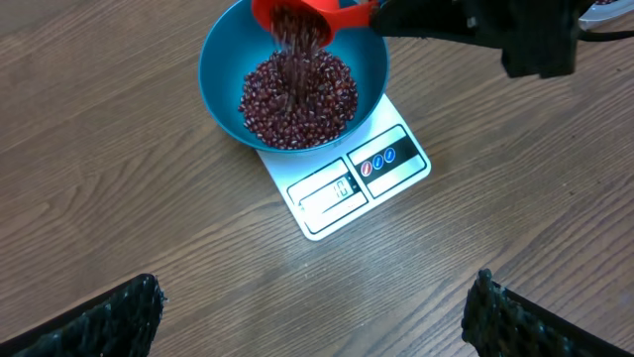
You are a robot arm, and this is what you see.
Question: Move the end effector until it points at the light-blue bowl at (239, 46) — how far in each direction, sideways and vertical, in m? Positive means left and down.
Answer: (0.079, -0.051)

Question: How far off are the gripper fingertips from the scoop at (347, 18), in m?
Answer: 0.186

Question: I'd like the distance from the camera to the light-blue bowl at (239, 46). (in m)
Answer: 0.323

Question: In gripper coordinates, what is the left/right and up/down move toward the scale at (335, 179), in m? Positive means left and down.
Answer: (-0.018, 0.076)

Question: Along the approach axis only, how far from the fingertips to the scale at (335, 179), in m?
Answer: 0.231

